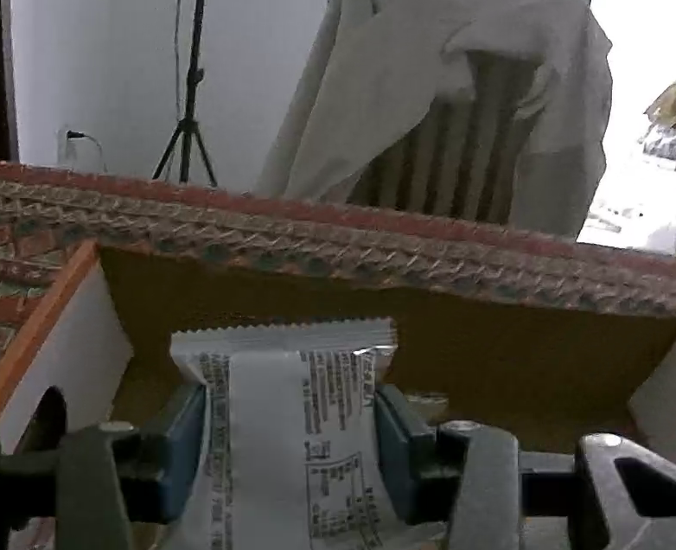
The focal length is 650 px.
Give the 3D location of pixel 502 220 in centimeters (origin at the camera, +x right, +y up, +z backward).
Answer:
(30.2, 9.7, -115.7)

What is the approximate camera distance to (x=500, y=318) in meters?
0.32

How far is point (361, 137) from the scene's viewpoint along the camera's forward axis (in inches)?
42.58

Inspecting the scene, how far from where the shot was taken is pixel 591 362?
340mm

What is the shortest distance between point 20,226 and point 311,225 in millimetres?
232

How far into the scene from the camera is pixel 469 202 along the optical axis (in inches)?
45.37

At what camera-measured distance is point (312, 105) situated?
1.10 meters

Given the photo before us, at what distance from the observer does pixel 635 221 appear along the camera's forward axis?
9.262 feet

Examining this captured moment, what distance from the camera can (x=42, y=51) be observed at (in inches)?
46.95

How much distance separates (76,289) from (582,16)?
3.284 ft

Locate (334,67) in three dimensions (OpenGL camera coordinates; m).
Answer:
(-0.003, 0.349, -1.050)

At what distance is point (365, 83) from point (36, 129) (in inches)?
27.97

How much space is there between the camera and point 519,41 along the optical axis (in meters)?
1.01

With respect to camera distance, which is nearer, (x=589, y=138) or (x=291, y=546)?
(x=291, y=546)

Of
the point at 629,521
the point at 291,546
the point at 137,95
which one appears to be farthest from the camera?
the point at 137,95

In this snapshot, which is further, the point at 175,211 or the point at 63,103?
the point at 63,103

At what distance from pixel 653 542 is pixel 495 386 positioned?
0.936 feet

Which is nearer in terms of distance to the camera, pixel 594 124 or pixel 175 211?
pixel 175 211

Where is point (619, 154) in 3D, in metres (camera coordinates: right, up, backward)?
(1.677, 0.692, -3.533)

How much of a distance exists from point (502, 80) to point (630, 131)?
2964mm

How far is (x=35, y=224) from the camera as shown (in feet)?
1.48

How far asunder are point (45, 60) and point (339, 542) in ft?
4.43

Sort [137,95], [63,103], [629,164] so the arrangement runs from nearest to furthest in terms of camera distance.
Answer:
[63,103], [137,95], [629,164]
